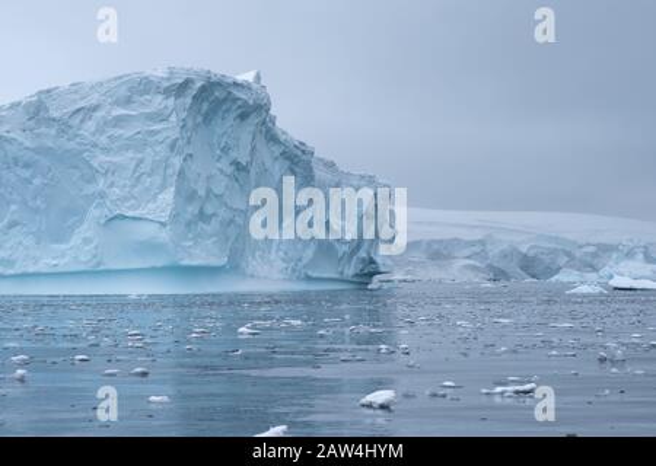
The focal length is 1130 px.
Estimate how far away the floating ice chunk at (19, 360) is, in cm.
1273.4
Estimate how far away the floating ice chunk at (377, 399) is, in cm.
881.2
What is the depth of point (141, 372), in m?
11.316
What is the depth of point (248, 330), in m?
17.734
